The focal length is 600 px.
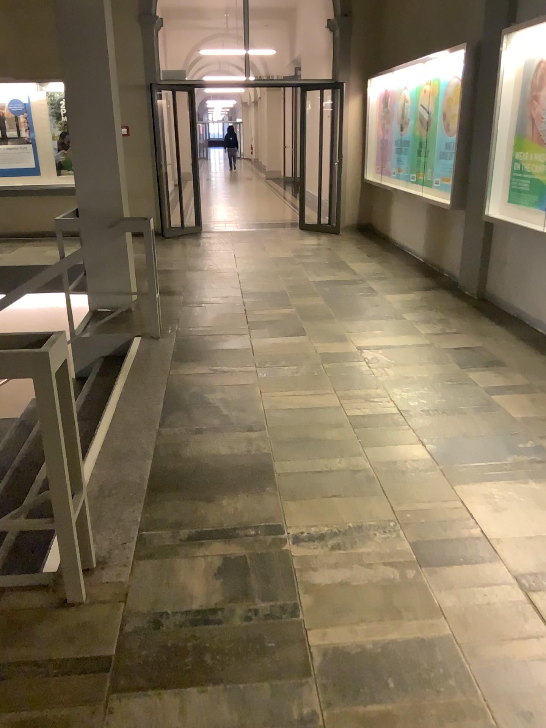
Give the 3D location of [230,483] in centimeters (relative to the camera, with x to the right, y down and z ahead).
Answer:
(-19, 57, 272)

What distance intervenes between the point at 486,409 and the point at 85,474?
2178 mm

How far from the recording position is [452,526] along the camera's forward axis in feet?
7.87

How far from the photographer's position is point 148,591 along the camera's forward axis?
2070 mm

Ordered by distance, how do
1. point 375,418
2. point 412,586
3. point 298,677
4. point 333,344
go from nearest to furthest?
1. point 298,677
2. point 412,586
3. point 375,418
4. point 333,344

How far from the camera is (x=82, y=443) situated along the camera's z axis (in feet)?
10.1

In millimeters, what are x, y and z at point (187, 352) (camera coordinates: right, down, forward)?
(-597, -24, 4293)

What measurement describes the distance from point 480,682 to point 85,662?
1.14 m

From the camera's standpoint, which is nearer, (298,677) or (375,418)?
(298,677)

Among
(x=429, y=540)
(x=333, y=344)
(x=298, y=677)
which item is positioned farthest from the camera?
(x=333, y=344)

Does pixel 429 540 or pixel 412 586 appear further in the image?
pixel 429 540

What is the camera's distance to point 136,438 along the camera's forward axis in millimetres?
3139

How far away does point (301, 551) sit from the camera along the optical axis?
2.26 metres

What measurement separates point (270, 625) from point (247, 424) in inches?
56.5

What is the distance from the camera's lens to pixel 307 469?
2.83 metres

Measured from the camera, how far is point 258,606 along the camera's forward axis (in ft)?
6.59

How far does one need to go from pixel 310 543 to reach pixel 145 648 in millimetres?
730

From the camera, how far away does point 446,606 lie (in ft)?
6.55

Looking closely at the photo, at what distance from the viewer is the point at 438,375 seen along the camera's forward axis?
3.88 meters

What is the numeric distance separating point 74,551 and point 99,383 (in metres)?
1.96

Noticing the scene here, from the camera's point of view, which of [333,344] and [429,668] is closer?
[429,668]

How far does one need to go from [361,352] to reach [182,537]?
7.44 ft

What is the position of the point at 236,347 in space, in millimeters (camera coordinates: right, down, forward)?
(-260, -66, 4391)
